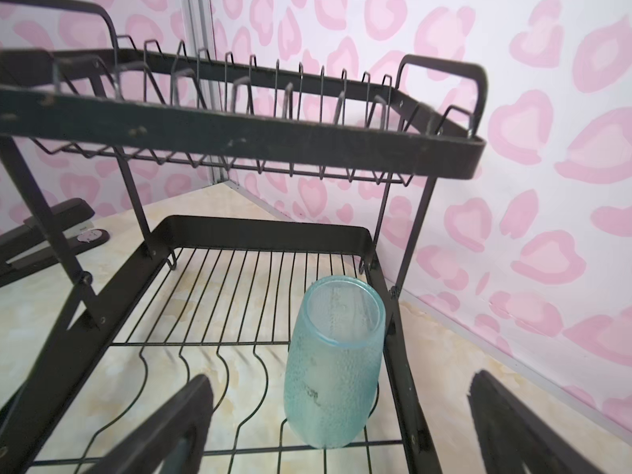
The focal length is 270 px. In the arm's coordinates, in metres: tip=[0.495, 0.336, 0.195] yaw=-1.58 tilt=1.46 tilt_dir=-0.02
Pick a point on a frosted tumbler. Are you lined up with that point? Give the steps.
Frosted tumbler: pixel (337, 341)
Going straight down, the gripper lands: below the image
Gap right in the image ≈ 0.006 m
Gap up in the image ≈ 0.052 m
Image right, in the arm's axes = (cos(yaw), sin(yaw)) = (cos(-1.58), sin(-1.58)) = (-0.009, -1.000)
Image up, in the arm's axes = (-sin(yaw), cos(yaw)) = (1.000, -0.009)
Move = gap right * image right + gap up * image up = 0.006 * (-0.009, -1.000) + 0.052 * (1.000, -0.009) = (0.052, -0.006) m
New position = tip + move = (0.495, 0.336) + (0.052, -0.006) = (0.547, 0.330) m
Distance to move = sqrt(0.052^2 + (-0.006)^2) = 0.052 m
Lined up (within 0.02 m)? 0.052 >= 0.02, so no
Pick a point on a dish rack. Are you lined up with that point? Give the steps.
Dish rack: pixel (241, 255)
Going straight down, the gripper lands: below the image
Gap right in the image ≈ -0.123 m
Gap up in the image ≈ 0.267 m
Image right, in the arm's axes = (cos(yaw), sin(yaw)) = (cos(-1.58), sin(-1.58)) = (-0.009, -1.000)
Image up, in the arm's axes = (-sin(yaw), cos(yaw)) = (1.000, -0.009)
Move = gap right * image right + gap up * image up = -0.123 * (-0.009, -1.000) + 0.267 * (1.000, -0.009) = (0.268, 0.121) m
New position = tip + move = (0.495, 0.336) + (0.268, 0.121) = (0.763, 0.457) m
Distance to move = sqrt(0.268^2 + 0.121^2) = 0.294 m
Lined up (within 0.02 m)? 0.294 >= 0.02, so no
